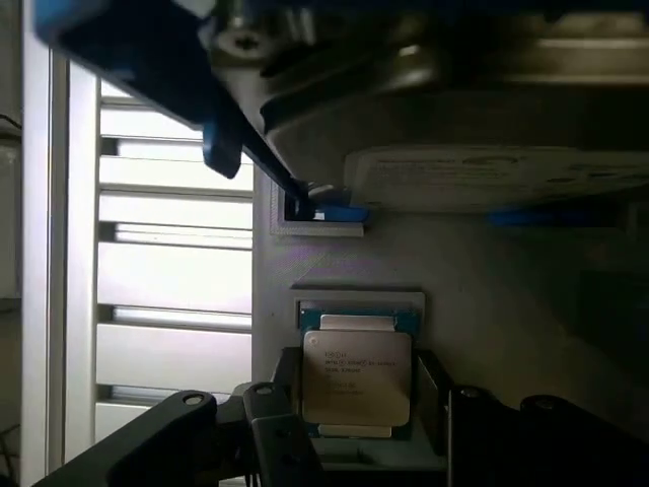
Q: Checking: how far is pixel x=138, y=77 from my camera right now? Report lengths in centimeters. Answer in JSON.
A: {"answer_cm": 3.5}
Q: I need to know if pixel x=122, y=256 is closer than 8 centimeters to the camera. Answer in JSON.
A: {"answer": false}
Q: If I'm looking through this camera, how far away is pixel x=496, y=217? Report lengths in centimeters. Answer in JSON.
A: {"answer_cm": 16.8}
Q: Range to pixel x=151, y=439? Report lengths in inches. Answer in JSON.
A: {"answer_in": 3.2}
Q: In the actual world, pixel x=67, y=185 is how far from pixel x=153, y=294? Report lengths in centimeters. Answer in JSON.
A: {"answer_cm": 6.9}
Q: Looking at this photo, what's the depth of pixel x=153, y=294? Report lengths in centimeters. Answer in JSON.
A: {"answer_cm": 18.9}
